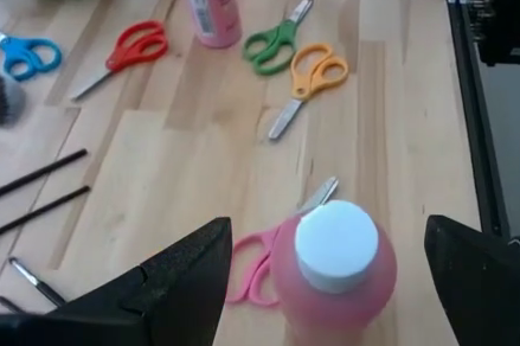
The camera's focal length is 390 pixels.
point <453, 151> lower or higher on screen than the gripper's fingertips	higher
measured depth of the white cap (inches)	4.9
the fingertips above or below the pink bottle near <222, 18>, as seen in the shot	below
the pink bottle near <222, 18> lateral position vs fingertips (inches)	left by 3.3
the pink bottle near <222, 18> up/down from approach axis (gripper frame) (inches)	up by 2.4
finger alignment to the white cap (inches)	right by 0.1, down by 0.3
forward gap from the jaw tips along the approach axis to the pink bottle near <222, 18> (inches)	12.1
